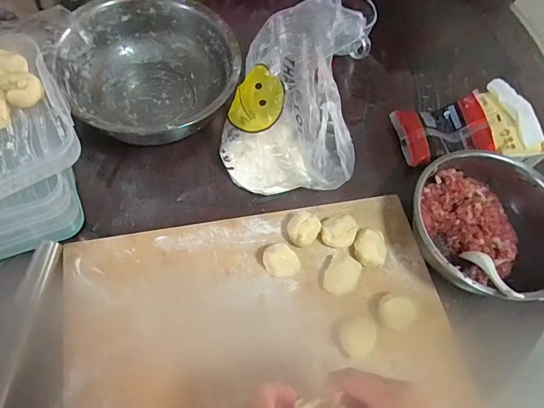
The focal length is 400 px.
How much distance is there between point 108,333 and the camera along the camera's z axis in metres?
0.493

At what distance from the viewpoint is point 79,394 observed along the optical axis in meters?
0.457

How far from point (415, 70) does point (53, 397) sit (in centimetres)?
81.7

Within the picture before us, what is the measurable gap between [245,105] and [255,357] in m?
0.353

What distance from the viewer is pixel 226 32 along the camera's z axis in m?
0.659

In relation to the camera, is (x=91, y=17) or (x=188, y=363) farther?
(x=91, y=17)

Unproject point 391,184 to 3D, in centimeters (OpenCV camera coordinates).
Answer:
(19.5, -3.1, 66.7)

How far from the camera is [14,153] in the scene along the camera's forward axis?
490mm

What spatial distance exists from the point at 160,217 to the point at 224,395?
0.871 ft

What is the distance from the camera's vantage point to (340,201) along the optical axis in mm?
635

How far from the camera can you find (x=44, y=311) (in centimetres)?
49.4

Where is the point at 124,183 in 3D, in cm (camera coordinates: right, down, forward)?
(-22.8, -3.1, 61.1)

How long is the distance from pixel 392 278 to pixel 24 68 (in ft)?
1.893

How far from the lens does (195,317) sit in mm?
517

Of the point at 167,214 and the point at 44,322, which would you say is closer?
the point at 44,322

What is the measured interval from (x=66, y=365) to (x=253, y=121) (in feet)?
1.337

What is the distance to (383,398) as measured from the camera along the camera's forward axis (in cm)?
30.7

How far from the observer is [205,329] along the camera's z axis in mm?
513

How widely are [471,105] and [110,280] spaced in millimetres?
647

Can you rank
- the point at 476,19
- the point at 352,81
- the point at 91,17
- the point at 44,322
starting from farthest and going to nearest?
the point at 476,19 → the point at 352,81 → the point at 91,17 → the point at 44,322

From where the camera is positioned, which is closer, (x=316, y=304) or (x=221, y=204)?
(x=316, y=304)

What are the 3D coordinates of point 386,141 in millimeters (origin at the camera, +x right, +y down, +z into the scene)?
(198, -108, 710)

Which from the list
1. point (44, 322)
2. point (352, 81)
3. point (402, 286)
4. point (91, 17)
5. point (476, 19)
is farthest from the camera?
point (476, 19)
